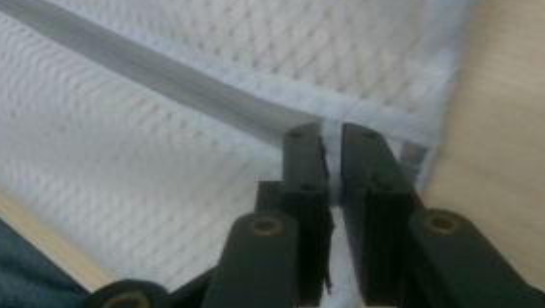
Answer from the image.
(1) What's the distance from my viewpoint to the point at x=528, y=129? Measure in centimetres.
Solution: 11.7 centimetres
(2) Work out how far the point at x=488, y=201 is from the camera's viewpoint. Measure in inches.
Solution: 4.9 inches
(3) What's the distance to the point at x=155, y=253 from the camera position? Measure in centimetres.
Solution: 17.7 centimetres
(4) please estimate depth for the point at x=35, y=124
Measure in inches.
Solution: 8.0 inches
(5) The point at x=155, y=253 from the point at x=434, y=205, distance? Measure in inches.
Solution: 4.4 inches
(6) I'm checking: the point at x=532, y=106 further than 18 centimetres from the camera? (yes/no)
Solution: no
